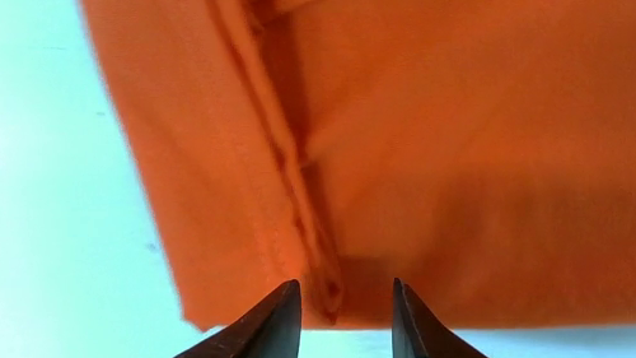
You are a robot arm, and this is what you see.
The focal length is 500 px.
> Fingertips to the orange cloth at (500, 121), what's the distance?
about 0.066 meters
